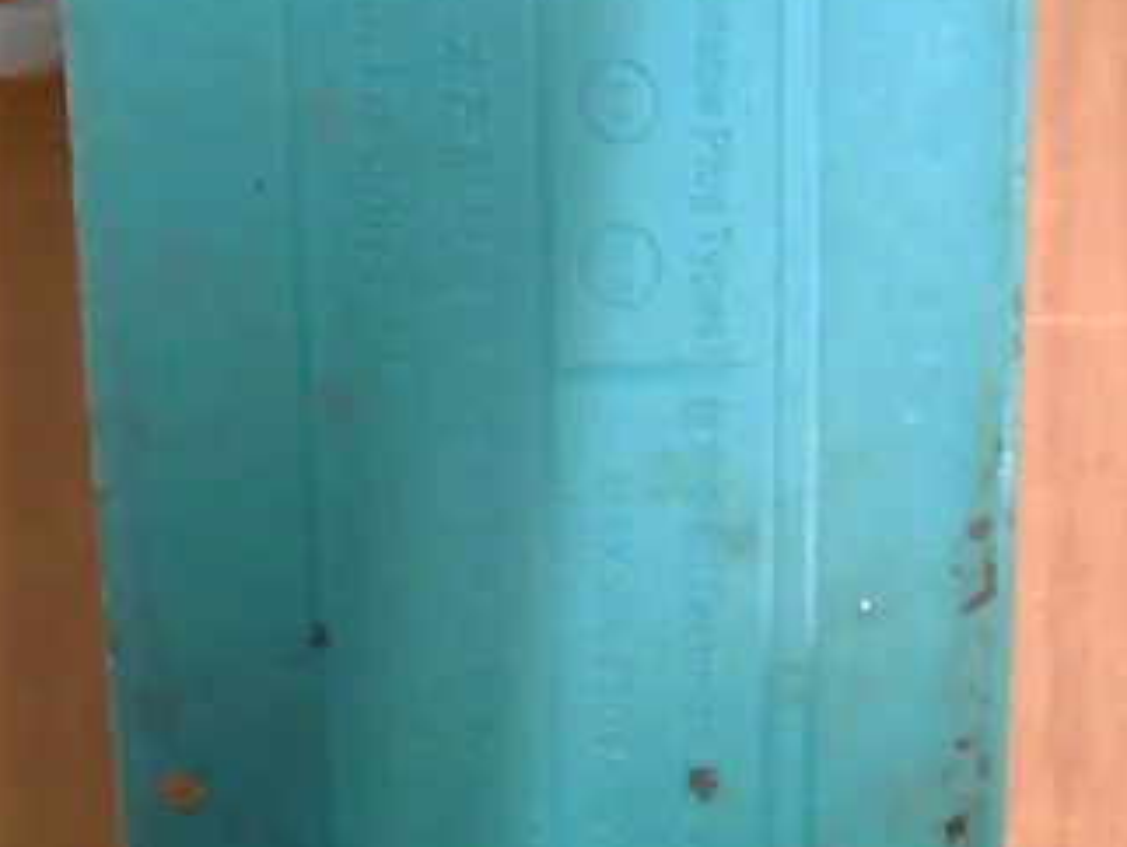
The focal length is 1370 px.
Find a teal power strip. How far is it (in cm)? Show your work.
Location: (551, 54)
Endpoints: (106, 535), (1009, 535)
Size in the image = 1009 − 106 = 903 px
True size ≈ 5.0 cm
Distance from the camera = focal length × true size ÷ size in the image = 1370 × 5.0 ÷ 903 = 7.6 cm
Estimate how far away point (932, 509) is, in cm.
7.6
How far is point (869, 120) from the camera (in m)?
0.072
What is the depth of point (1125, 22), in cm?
13.9
